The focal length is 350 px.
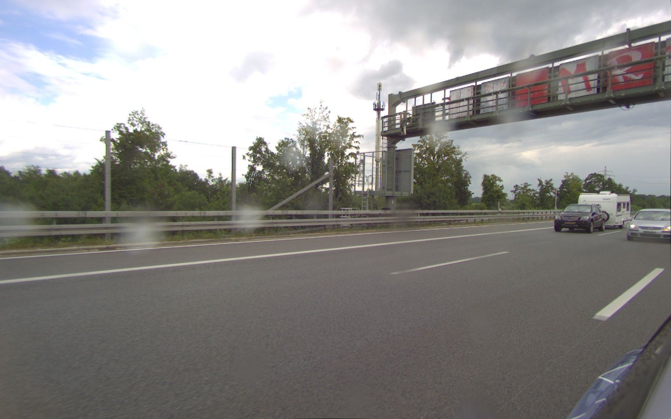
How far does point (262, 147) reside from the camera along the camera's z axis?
3524 cm

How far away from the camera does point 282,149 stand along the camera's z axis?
40.0 m

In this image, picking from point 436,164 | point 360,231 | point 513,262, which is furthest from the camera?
point 436,164

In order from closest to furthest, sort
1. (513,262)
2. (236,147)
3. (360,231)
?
(513,262) → (236,147) → (360,231)

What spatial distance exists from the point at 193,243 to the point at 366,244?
636cm

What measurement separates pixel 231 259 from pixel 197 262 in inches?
33.8

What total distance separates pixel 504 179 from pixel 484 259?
61.5 m

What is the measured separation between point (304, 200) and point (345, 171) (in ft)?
31.8

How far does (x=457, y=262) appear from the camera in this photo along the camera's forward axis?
9.11 metres

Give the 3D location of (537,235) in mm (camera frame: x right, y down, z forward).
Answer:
(10359, 1446, 17424)

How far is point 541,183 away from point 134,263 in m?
82.5

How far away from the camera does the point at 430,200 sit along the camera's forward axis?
4305cm

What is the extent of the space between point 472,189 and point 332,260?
52.4 metres

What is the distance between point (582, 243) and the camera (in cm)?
1418

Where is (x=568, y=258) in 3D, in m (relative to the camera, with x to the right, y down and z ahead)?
(6.66, 1.44, 9.75)

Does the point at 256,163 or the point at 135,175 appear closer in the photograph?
the point at 135,175

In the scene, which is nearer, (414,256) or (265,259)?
(265,259)

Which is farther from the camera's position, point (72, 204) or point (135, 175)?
point (135, 175)

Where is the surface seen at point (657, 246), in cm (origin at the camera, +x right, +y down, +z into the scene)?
(1214, 148, 1291)

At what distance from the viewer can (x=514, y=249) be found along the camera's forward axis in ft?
38.9

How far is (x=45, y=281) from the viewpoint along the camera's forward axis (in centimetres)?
647

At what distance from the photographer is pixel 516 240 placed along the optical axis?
14.8 metres

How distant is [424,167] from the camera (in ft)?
163
